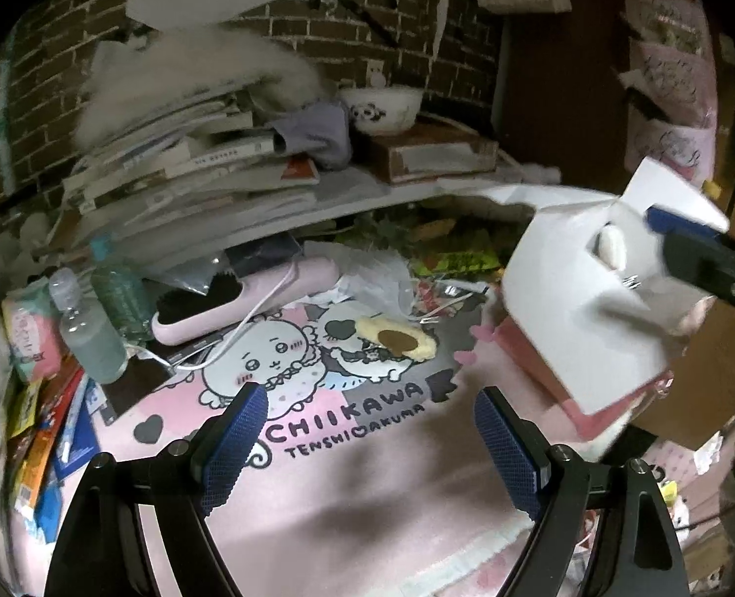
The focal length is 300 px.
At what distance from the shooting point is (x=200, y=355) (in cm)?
23.1

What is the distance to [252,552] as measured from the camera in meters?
0.120

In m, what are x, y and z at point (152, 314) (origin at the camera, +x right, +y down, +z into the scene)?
(-0.201, 0.013, 0.231)

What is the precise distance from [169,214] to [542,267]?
332mm

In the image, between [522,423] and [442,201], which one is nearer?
[522,423]

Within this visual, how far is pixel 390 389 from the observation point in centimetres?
22.8

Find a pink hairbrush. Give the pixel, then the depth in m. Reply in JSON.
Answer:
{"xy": [250, 292], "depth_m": 0.263}

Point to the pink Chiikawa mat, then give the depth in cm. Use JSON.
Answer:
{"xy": [348, 469], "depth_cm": 17.4}

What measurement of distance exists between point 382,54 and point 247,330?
614 mm

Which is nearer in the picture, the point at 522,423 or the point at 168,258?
the point at 522,423

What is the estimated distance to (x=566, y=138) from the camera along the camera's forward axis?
19.01 inches

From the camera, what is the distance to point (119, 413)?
0.172 m

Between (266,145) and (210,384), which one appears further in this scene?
(266,145)

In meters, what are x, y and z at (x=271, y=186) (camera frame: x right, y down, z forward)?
(-0.096, -0.113, 0.279)

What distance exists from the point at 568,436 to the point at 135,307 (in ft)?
1.300

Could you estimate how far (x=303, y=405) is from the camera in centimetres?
21.0

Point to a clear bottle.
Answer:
(90, 339)

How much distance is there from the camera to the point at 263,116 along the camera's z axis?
0.331 m

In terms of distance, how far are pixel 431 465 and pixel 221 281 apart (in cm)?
23.2

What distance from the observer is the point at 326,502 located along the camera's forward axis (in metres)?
0.155
